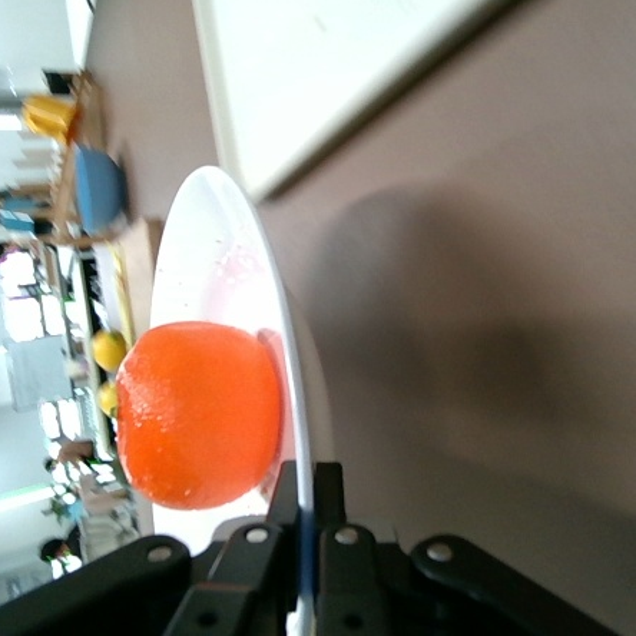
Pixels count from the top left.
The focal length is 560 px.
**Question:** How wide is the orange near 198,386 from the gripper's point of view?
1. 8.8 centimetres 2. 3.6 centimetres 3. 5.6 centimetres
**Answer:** 3

